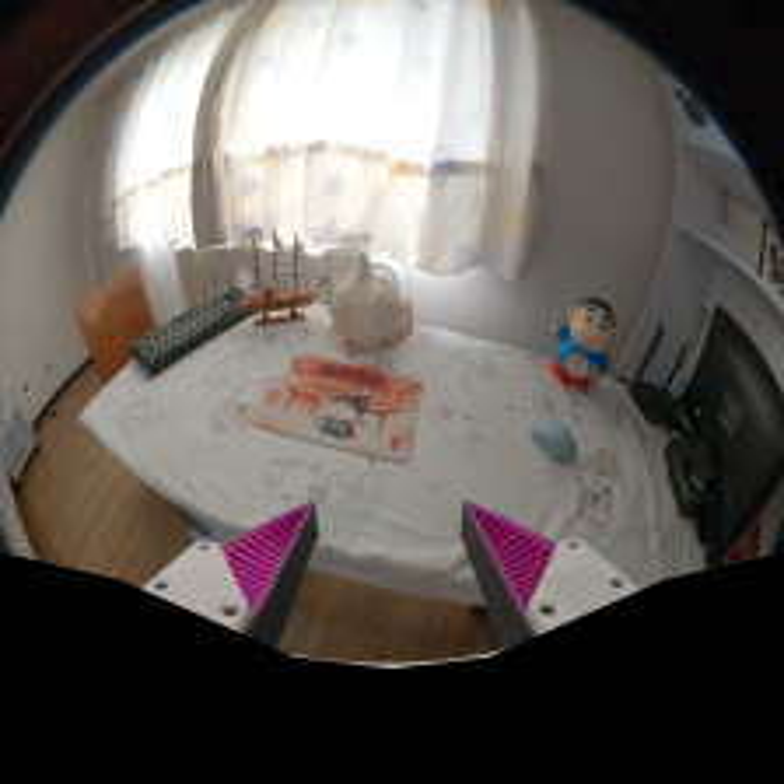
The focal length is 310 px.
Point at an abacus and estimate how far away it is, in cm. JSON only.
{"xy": [187, 330], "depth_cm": 56.7}
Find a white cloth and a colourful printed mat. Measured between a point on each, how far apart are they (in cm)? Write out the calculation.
White cloth: at (211, 439), depth ~ 42.0 cm
Colourful printed mat: at (334, 414), depth ~ 49.8 cm
Gap in the image plane ~ 19.3 cm
Depth gap = 49.8 - 42.0 = 7.8 cm
Distance = sqrt(gap in the image plane**2 + depth gap**2) = sqrt(19.3**2 + 7.8**2) = 20.8 cm
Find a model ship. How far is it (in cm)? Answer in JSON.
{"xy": [281, 271], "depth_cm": 60.8}
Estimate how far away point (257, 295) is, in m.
0.629
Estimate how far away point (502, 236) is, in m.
0.735
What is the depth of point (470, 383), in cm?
60.6
